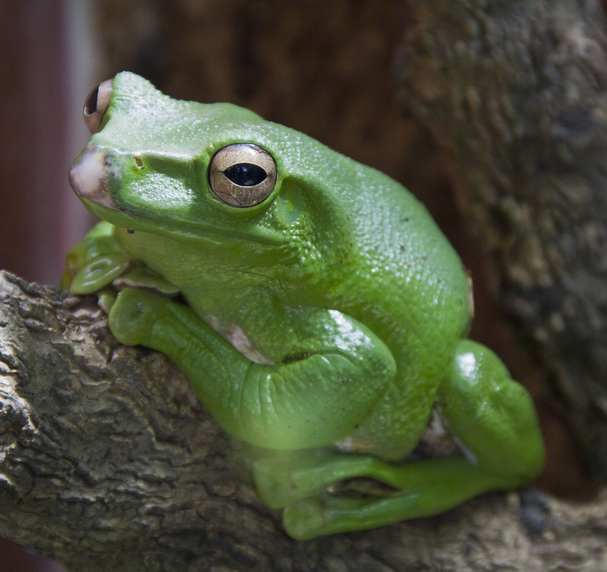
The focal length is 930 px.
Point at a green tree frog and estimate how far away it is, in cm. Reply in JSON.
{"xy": [295, 308], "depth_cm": 14.0}
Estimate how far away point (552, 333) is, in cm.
19.8
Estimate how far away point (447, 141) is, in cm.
19.9
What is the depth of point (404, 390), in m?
0.146
